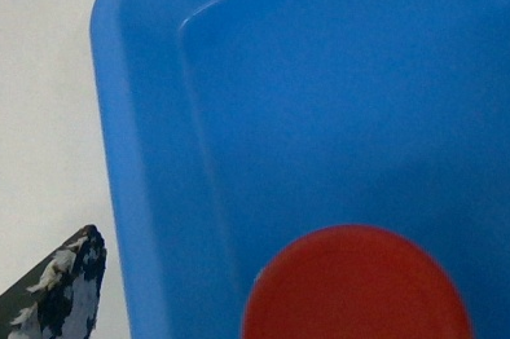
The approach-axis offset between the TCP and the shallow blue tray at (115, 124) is 2.9 inches.
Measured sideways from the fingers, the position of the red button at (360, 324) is 0.2 inches right.
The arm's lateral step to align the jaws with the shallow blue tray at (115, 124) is 2.3 inches left.
